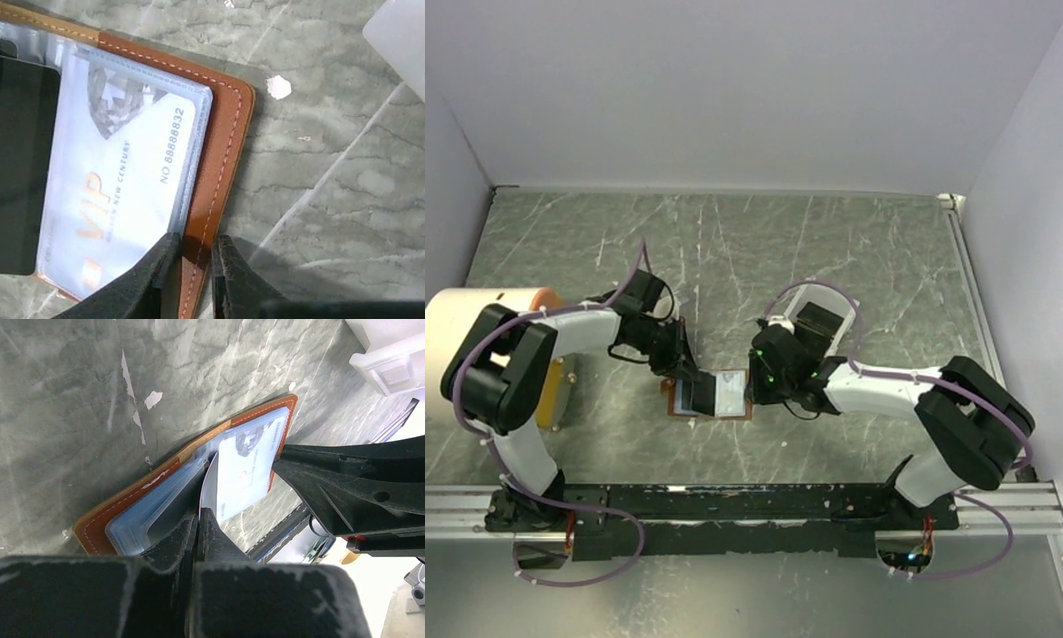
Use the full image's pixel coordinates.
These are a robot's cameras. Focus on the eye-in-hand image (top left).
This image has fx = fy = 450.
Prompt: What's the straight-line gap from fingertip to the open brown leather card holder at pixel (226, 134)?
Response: 3.6 centimetres

